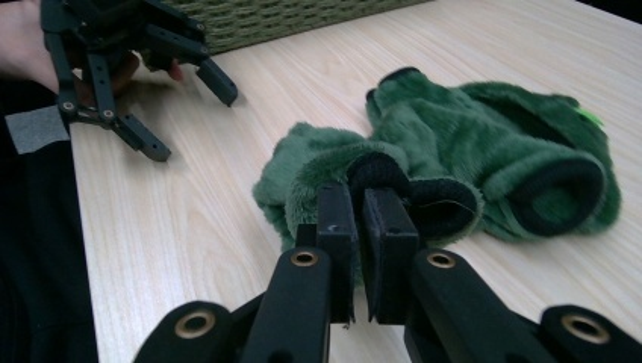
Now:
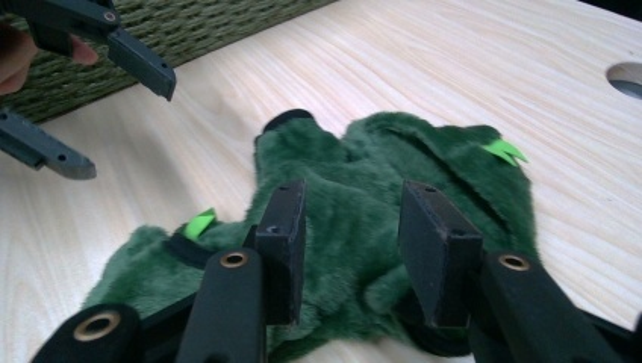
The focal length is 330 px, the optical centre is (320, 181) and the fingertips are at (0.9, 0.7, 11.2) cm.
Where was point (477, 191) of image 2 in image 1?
[566, 134]
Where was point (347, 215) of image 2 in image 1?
[472, 128]
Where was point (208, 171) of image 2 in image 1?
[321, 113]
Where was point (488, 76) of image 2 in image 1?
[559, 71]
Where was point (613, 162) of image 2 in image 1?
out of view
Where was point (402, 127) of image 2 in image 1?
[493, 93]
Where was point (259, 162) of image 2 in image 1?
[377, 104]
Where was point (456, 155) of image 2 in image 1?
[548, 107]
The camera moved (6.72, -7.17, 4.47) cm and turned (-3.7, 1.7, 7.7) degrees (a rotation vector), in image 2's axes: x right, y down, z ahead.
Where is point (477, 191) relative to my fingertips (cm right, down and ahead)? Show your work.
Match in image 1: (566, 134)
Lens distortion: small
With the camera's turn undone = (566, 134) rotated by (3.7, -1.7, -7.7) degrees = (545, 81)
Disparity in y = 81 - 191 = -110 px
Pixels from centre = 81 - 181 = -100 px
Depth = (focal length × move down - pixels from centre × move ahead) / disparity = (330 × (-7.17) - (-100) × 4.47) / (-110) = (-2366.1 - (-447)) / (-110) = -1919.1 / (-110) = 17.4 cm
Right of the camera = (x - centre x) × depth / focal length = (477 - 320) × 17.4 / 330 = 8.3 cm
Down from the camera = (y - centre y) × depth / focal length = (191 - 181) × 17.4 / 330 = 0.5 cm
Offset = (right, down, depth) - fingertips = (8.3, 0.5, 17.4) - (0.9, 0.7, 11.2) = (7.4, -0.2, 6.2) cm
Between the fingers? no
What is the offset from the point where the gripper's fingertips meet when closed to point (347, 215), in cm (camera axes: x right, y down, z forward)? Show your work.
Match in image 1: (472, 128)
Lens distortion: small
With the camera's turn undone = (472, 128) rotated by (3.7, -1.7, -7.7) degrees = (453, 87)
Disparity in y = 87 - 215 = -128 px
Pixels from centre = 87 - 181 = -94 px
Depth = (focal length × move down - pixels from centre × move ahead) / disparity = (330 × (-7.17) - (-94) × 4.47) / (-128) = (-2366.1 - (-420.18)) / (-128) = -1945.92 / (-128) = 15.2 cm
Right of the camera = (x - centre x) × depth / focal length = (347 - 320) × 15.2 / 330 = 1.2 cm
Down from the camera = (y - centre y) × depth / focal length = (215 - 181) × 15.2 / 330 = 1.6 cm
Offset = (right, down, depth) - fingertips = (1.2, 1.6, 15.2) - (0.9, 0.7, 11.2) = (0.3, 0.9, 4.0) cm
Between the fingers? no
